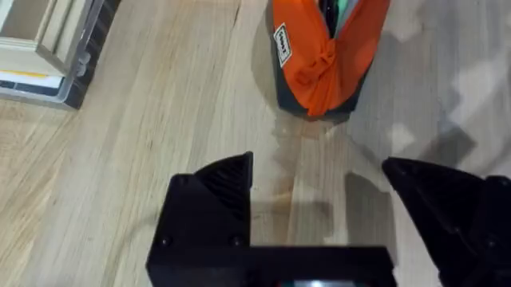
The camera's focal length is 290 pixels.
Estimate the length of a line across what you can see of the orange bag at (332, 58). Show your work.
Real size ≈ 9.0 cm
Edge pixels: (278, 58), (373, 58)
Size in pixels = 373 - 278 = 95 px
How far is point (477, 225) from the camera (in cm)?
14.2
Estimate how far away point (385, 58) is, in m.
0.318
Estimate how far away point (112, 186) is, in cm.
27.8
